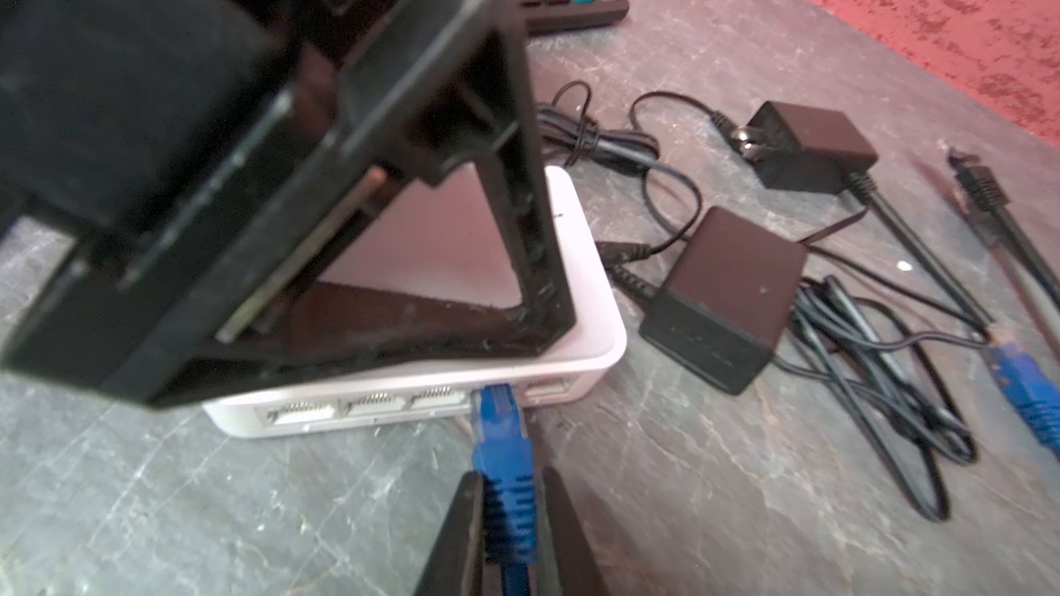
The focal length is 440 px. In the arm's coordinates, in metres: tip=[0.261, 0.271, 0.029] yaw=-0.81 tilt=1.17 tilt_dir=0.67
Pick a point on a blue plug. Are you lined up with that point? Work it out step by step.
Blue plug: at (498, 428)
Where the gripper would land, going straight down: (498, 492)
Gap right in the image ≈ 0.000 m
Gap up in the image ≈ 0.013 m
Image right, in the arm's axes = (cos(yaw), sin(yaw)) = (cos(-0.81), sin(-0.81)) = (0.689, -0.724)
Image up, in the arm's axes = (-sin(yaw), cos(yaw)) = (0.724, 0.689)
Move = gap right · image right + gap up · image up = 0.000 · (0.689, -0.724) + 0.013 · (0.724, 0.689) = (0.009, 0.009) m
Target = tip + move = (0.261, 0.271) + (0.009, 0.009) = (0.270, 0.280) m
Length of the move = √(0.009² + 0.009²) = 0.013 m
Lined up (within 0.02 m)? 0.013 < 0.02, so yes
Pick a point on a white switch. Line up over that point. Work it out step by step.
White switch: at (589, 348)
Where the gripper would land, going straight down: (498, 492)
Gap right in the image ≈ 0.023 m
Gap up in the image ≈ 0.031 m
Image right, in the arm's axes = (cos(yaw), sin(yaw)) = (cos(-0.81), sin(-0.81)) = (0.689, -0.724)
Image up, in the arm's axes = (-sin(yaw), cos(yaw)) = (0.724, 0.689)
Move = gap right · image right + gap up · image up = 0.023 · (0.689, -0.724) + 0.031 · (0.724, 0.689) = (0.038, 0.005) m
Target = tip + move = (0.261, 0.271) + (0.038, 0.005) = (0.299, 0.276) m
Length of the move = √(0.038² + 0.005²) = 0.038 m
Lined up already (within 0.02 m)? 0.038 ≥ 0.02, so no
